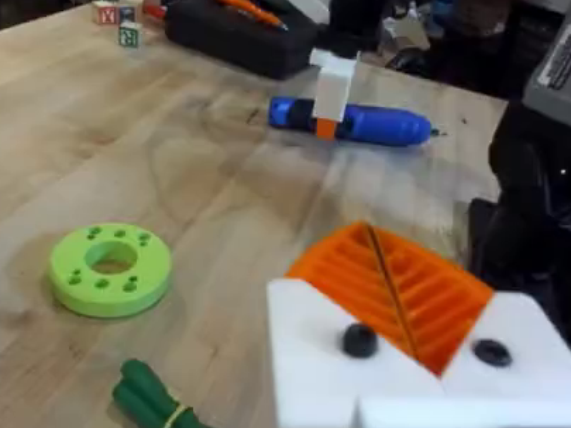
the spot at pixel (174, 202) vs the spot at pixel (157, 424), which is further away the spot at pixel (174, 202)
What is the distance between the camera and the spot at pixel (7, 118)? 0.55 meters
Find the distance between the spot at pixel (157, 424) and the spot at pixel (444, 7). 2.07 meters
Which of the two, the spot at pixel (76, 341) or the spot at pixel (284, 179), is further from the camera? the spot at pixel (284, 179)
What depth would a depth sensor at the camera report for the spot at pixel (33, 225)? 0.42 meters
